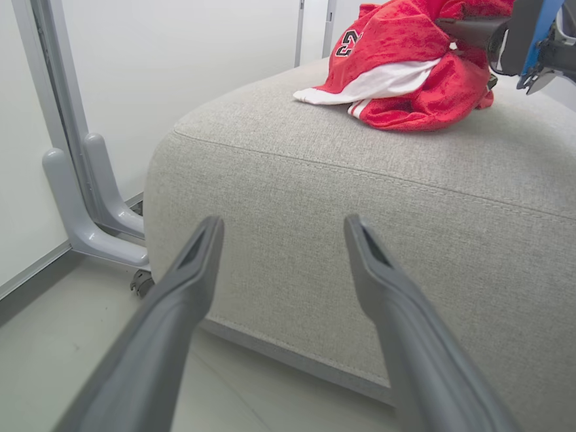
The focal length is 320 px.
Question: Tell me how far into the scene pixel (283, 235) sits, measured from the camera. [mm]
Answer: around 292mm

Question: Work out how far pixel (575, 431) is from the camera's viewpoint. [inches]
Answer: around 11in

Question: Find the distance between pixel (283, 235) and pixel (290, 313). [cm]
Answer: around 9cm

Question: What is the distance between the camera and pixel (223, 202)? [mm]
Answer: around 305mm

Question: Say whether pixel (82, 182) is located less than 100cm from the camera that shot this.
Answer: yes

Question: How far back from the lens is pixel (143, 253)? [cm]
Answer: around 56cm

